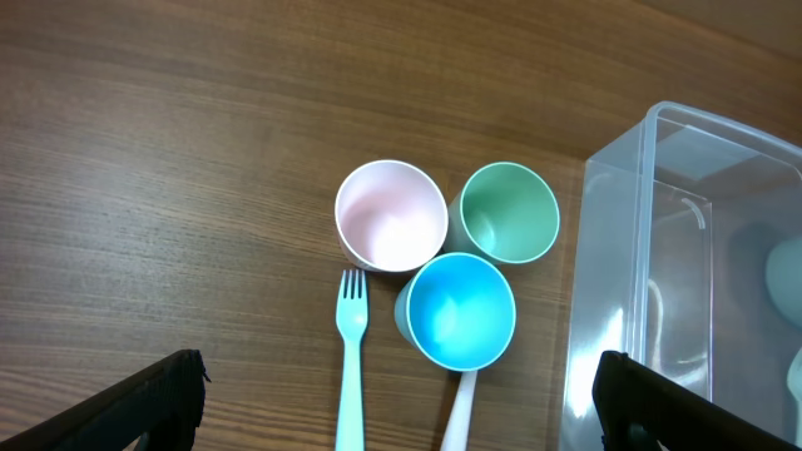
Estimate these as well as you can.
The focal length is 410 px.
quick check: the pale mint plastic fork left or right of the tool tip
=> left
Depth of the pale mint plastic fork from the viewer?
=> 32.8 cm
